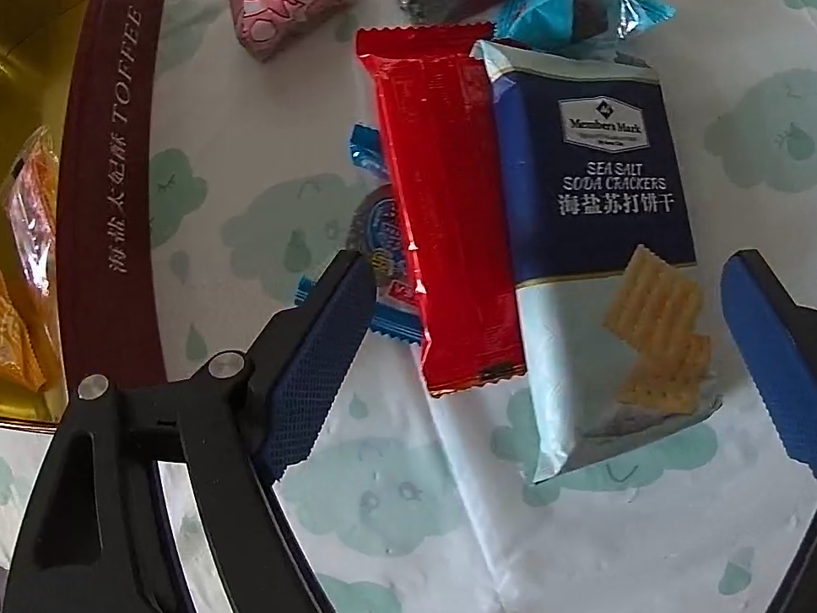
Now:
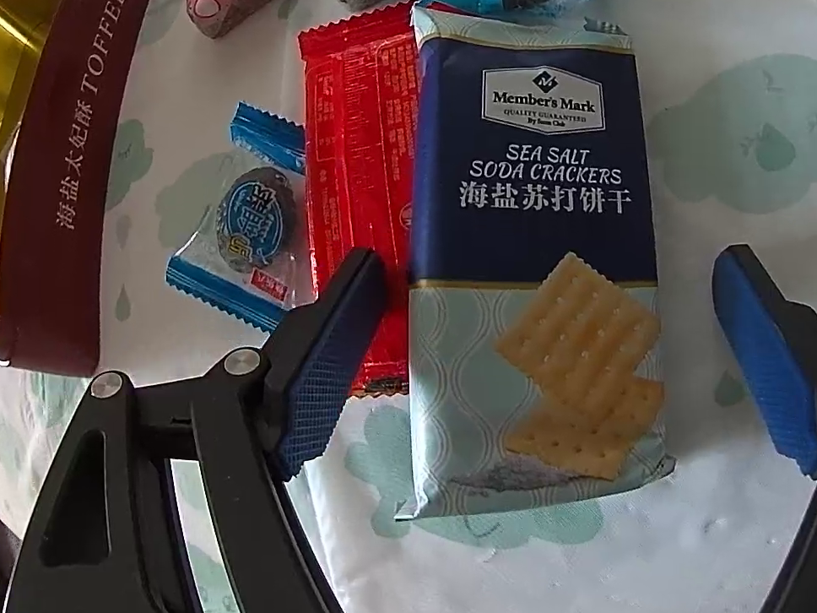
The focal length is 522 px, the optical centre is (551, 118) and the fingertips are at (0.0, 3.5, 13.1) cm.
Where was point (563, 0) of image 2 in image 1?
[621, 34]
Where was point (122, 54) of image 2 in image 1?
[144, 80]
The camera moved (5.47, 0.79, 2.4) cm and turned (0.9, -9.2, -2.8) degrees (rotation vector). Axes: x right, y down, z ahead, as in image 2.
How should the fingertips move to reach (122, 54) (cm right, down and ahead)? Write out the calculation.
Same point in image 1: (144, 80)
Lens distortion: too large to triangulate
Estimated depth: about 18.5 cm
Right of the camera: about -20.5 cm
Down from the camera: about -3.1 cm
From the fingertips = (right, down, depth) - fingertips = (-20.5, -3.1, 18.5) - (0.0, 3.5, 13.1) = (-20.5, -6.6, 5.4) cm
Between the fingers? no
